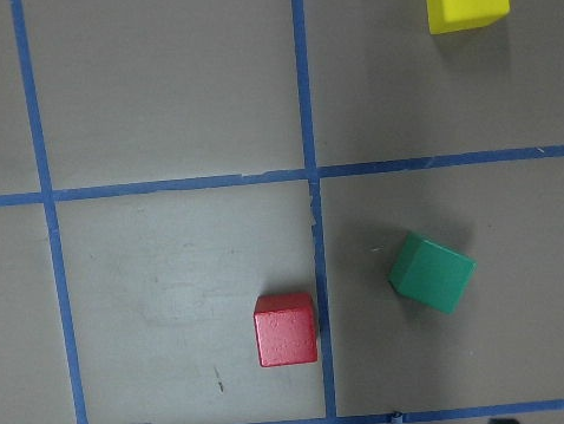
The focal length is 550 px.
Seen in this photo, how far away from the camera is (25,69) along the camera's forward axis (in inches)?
18.83

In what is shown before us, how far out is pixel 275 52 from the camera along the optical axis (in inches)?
18.65

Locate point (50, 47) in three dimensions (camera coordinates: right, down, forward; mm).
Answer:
(-201, -142, 476)

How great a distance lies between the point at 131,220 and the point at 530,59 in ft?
1.229

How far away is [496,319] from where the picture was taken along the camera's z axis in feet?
1.647

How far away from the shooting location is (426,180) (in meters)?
0.486

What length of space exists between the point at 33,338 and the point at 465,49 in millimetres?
471

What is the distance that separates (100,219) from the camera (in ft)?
1.625

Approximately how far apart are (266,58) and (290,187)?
113 millimetres

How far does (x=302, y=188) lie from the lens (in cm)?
48.9

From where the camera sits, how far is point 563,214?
488 millimetres

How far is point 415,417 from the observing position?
515 millimetres

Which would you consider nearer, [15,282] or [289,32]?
[289,32]

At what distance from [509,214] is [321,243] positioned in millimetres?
169

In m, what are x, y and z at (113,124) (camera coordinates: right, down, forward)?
(-0.148, -0.077, 0.484)

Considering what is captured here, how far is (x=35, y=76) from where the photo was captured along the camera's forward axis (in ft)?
1.572

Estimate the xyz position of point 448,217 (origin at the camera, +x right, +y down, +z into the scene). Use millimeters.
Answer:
(149, 5, 490)

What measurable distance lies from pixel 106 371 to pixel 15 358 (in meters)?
0.088

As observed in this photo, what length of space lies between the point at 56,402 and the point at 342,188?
0.343 m

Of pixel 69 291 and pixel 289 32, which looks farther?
pixel 69 291

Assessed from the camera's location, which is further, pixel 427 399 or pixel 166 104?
pixel 427 399
